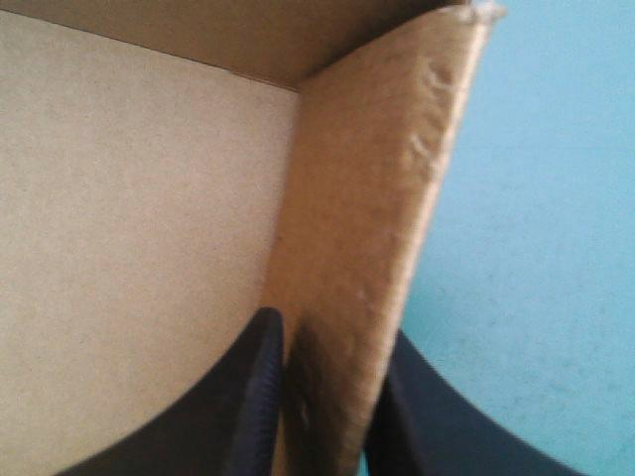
Find the depth of the spot at x=373, y=201. Give it in cm. Answer in a sentence.

The estimated depth of the spot at x=373, y=201 from the camera is 9.1 centimeters.

what depth is the spot at x=158, y=412 at
Give it in cm. Answer in a sentence.

From the viewpoint of this photo, the spot at x=158, y=412 is 18.8 centimeters away.

Which has the larger depth value, the spot at x=244, y=192 or the wall located at x=378, y=198? Answer in a sentence.

Checking the spot at x=244, y=192 against the wall located at x=378, y=198, the farther from the camera turns out to be the spot at x=244, y=192.

Report the depth value at the spot at x=260, y=353. Give it in cm. Tell me briefly.

The spot at x=260, y=353 sits 9.4 centimeters from the camera.

the spot at x=26, y=320 further than 40 centimeters from cam

no

